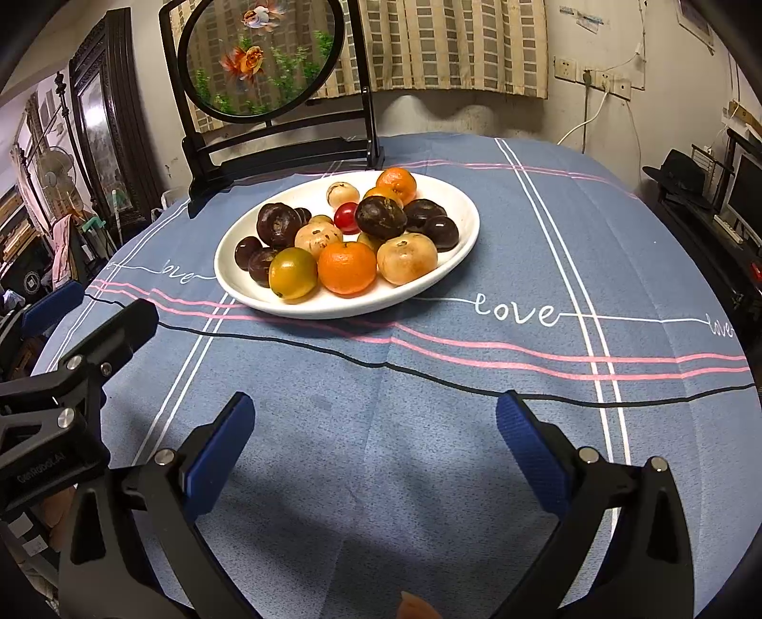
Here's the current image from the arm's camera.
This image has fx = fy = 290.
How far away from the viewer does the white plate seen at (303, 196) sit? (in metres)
0.342 metres
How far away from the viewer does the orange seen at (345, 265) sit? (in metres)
0.205 metres
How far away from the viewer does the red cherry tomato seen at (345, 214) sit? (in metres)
0.277 metres
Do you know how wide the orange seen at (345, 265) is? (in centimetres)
4.3 centimetres
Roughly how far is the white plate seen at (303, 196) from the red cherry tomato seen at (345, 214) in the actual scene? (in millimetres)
103 millimetres
